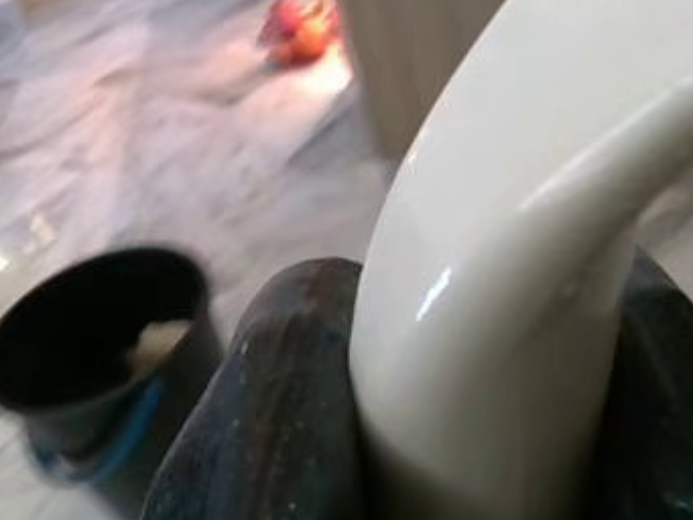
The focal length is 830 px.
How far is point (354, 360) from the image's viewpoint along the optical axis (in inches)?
2.61

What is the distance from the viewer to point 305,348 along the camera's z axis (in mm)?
70

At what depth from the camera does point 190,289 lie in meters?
1.00

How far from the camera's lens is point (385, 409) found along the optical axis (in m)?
0.06

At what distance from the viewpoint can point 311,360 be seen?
0.07 meters

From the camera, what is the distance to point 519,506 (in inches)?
2.60

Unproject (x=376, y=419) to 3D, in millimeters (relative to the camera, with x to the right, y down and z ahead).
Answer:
(2, 12, 63)

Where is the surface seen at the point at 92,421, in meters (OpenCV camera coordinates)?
(-0.261, 0.166, 0.843)

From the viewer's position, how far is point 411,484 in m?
0.06

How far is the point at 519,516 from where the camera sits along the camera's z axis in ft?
0.22

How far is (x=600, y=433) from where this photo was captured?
0.213 feet
